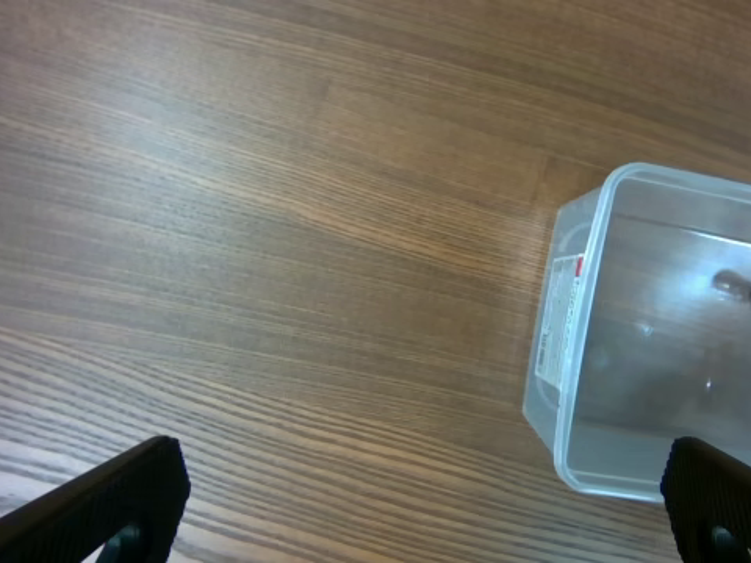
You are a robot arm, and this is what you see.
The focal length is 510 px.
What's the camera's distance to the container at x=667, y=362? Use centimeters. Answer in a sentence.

The distance from the camera to the container at x=667, y=362 comes out to 38.6 cm.

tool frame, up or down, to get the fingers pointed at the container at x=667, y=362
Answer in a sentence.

In gripper coordinates, the vertical direction toward the container at x=667, y=362 is down.

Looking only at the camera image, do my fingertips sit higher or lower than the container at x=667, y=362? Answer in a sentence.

In the camera image, the fingertips appear lower than the container at x=667, y=362.

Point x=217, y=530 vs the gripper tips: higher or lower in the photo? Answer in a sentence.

In the photo, point x=217, y=530 appears lower than the gripper tips.

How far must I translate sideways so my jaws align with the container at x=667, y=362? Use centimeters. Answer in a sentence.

With respect to the gripper tips, the lateral displacement of the container at x=667, y=362 is 18.0 cm to the right.

